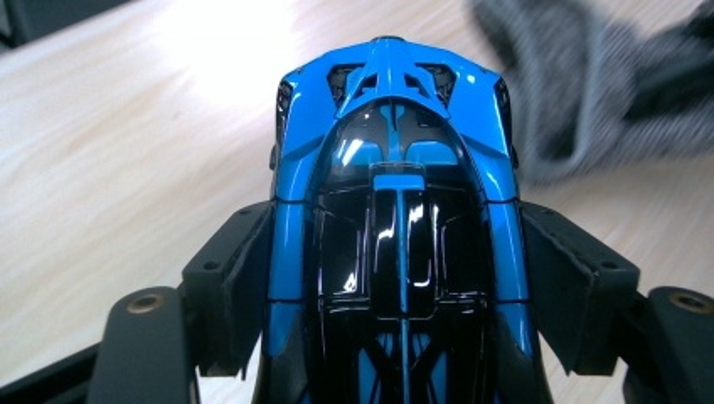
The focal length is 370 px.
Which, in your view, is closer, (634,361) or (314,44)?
(634,361)

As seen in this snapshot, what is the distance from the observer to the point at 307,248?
8.4cm

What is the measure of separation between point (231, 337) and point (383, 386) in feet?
0.11

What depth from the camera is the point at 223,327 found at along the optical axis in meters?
0.07

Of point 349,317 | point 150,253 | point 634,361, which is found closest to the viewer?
point 634,361

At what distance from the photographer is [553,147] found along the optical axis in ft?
0.60

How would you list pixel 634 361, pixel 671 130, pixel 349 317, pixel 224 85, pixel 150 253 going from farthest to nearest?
pixel 224 85, pixel 150 253, pixel 671 130, pixel 349 317, pixel 634 361

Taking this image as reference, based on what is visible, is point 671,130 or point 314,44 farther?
point 314,44

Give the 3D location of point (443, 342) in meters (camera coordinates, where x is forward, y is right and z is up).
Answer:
(0.077, 0.019, -0.030)

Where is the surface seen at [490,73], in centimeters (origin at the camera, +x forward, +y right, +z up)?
(9.6, 3.6, 3.4)

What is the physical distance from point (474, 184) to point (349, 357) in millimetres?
48

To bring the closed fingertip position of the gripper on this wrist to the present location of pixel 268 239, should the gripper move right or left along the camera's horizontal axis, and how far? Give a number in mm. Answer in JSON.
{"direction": "left", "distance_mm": 30}

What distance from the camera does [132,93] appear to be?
251 mm

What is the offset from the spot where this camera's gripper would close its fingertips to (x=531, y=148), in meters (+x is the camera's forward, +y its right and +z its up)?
(0.075, 0.080, 0.034)

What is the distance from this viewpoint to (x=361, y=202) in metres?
0.08

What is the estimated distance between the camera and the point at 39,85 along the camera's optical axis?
25.2 cm

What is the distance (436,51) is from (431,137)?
0.03 m

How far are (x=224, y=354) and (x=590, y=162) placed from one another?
0.19 metres

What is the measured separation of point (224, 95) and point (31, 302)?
0.16 m

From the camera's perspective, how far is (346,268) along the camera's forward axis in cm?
8.2

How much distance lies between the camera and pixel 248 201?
21.4 centimetres

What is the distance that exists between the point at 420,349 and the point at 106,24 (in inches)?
13.28

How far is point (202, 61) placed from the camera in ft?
0.87

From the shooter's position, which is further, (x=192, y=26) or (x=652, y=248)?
(x=192, y=26)

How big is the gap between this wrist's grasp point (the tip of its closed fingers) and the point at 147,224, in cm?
16.0

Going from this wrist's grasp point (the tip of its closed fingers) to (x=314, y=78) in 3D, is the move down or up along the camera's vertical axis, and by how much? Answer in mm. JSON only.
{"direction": "up", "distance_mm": 39}

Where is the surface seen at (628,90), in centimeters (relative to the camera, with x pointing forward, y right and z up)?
(16.5, 12.5, 5.1)
